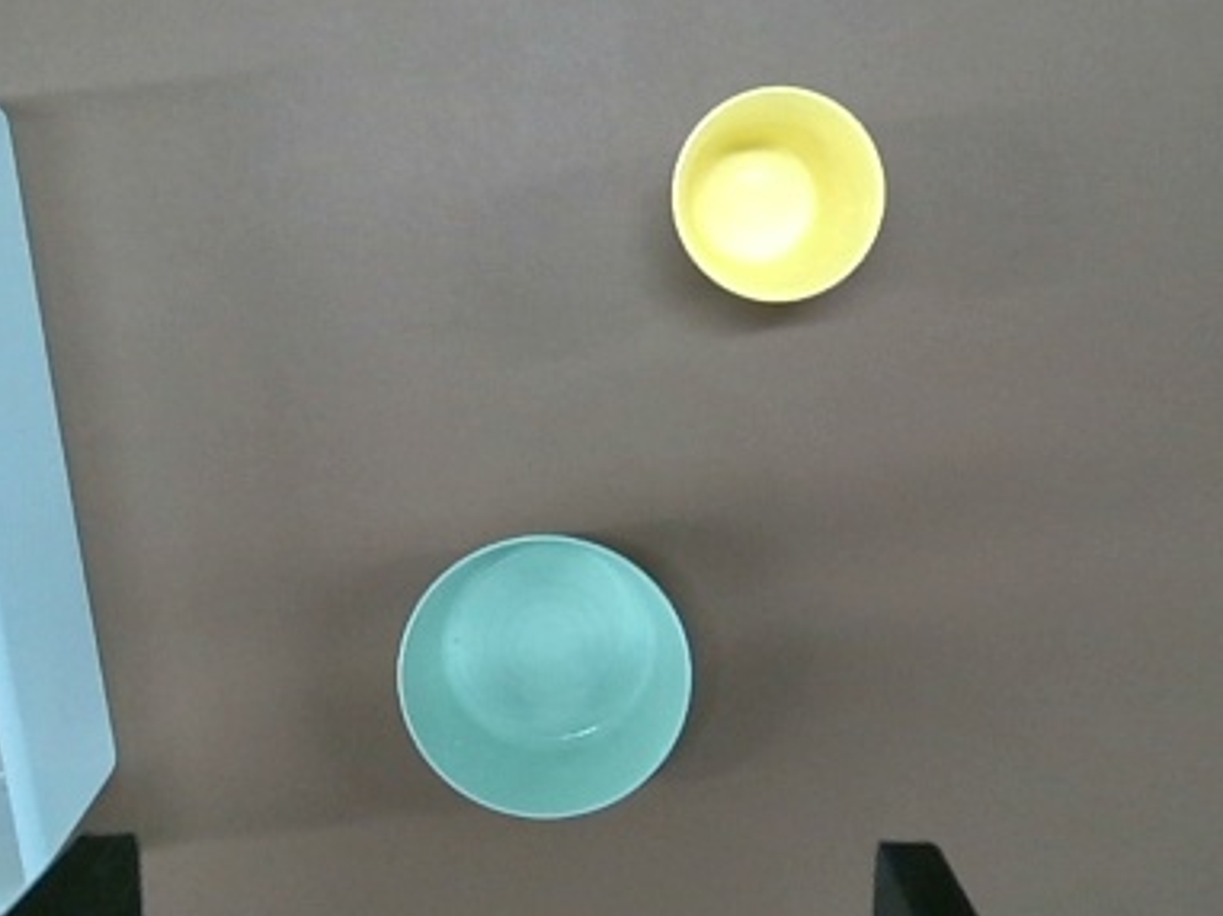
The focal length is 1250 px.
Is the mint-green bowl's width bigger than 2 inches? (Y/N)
Y
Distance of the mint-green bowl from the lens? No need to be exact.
22 inches
